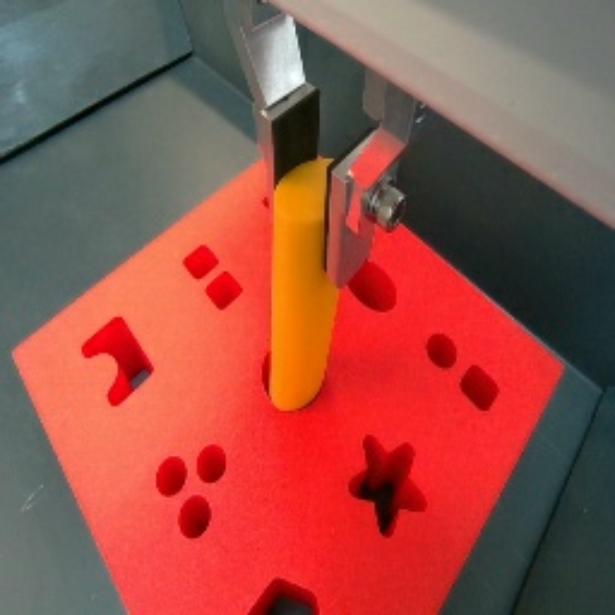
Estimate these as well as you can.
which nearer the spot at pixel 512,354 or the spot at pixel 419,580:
spot at pixel 419,580
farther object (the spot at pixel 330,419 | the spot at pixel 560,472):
spot at pixel 560,472
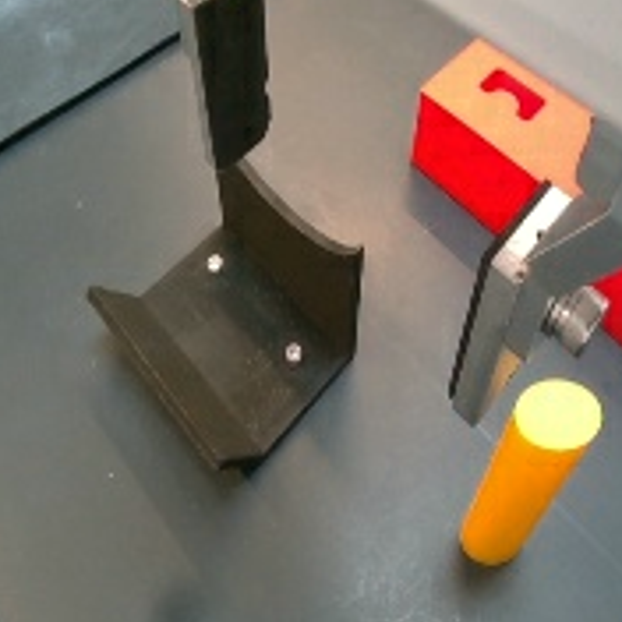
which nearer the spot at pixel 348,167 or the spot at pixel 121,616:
spot at pixel 121,616
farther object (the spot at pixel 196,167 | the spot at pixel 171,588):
spot at pixel 196,167
